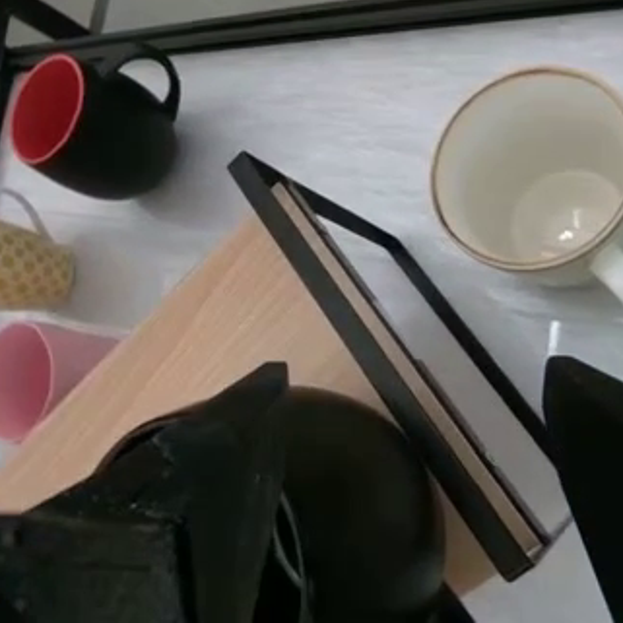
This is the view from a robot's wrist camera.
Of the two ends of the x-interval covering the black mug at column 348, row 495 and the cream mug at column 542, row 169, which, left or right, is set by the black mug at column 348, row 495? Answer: Left
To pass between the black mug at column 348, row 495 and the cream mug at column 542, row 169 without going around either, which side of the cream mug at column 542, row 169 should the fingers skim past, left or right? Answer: Left
